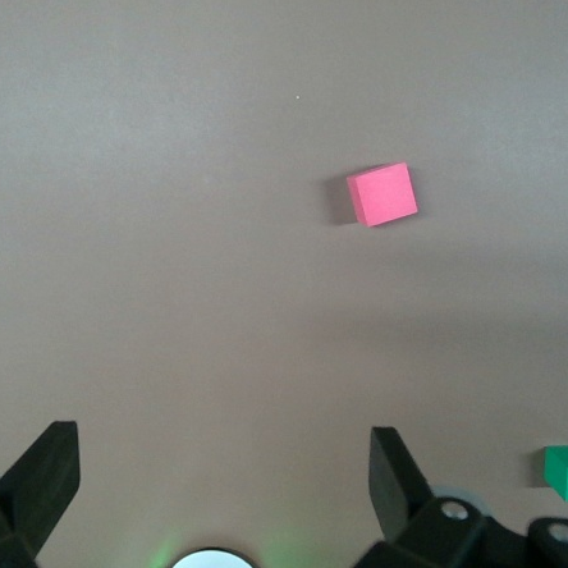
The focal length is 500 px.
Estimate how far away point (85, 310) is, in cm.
65.9
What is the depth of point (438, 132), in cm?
60.6
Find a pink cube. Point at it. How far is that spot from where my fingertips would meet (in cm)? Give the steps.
Where the fingertips would meet: at (224, 453), depth ≈ 16.4 cm
Pink cube: at (381, 191), depth ≈ 56.5 cm
Forward = object depth − fingertip depth = 56.5 − 16.4 = 40.1 cm
Right of the fingertips ≈ 15.4 cm
Down from the fingertips ≈ -14.8 cm
Straight-line distance = √(forward² + right² + down²) = √(40.1² + 15.4² + (-14.8)²) = 45.4 cm
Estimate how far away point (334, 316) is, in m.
0.652
